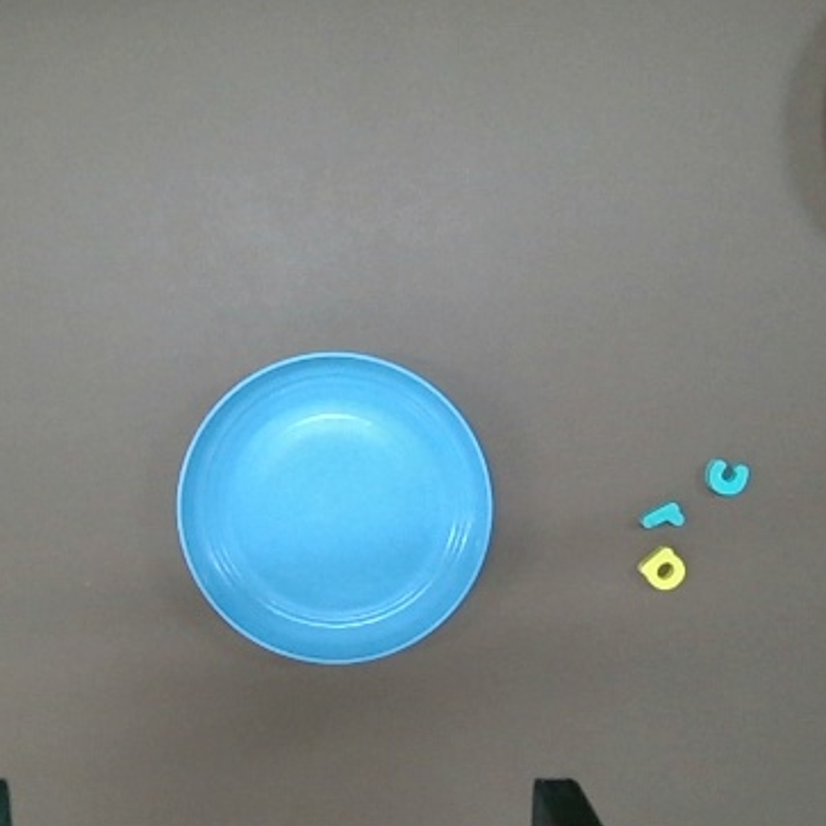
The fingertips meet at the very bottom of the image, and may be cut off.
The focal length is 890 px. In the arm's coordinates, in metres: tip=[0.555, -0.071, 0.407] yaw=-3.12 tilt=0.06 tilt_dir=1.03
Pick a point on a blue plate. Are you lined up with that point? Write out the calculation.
Blue plate: pixel (335, 478)
Going straight down, the gripper lands at: (334, 474)
Error right in the image ≈ 0.001 m
Error up in the image ≈ -0.002 m
Image right, in the arm's axes = (cos(yaw), sin(yaw)) = (cos(-3.12), sin(-3.12)) = (-1.000, -0.022)
Image up, in the arm's axes = (-sin(yaw), cos(yaw)) = (0.022, -1.000)
Move = error right × image right + error up × image up = 0.001 × (-1.000, -0.022) + (-0.002) × (0.022, -1.000) = (-0.001, 0.002) m
Goal = tip + move = (0.555, -0.071) + (-0.001, 0.002) = (0.554, -0.069) m
Distance to move = √((-0.001)² + 0.002²) = 0.002 m
Lined up (within 0.02 m)? 0.002 < 0.02, so yes
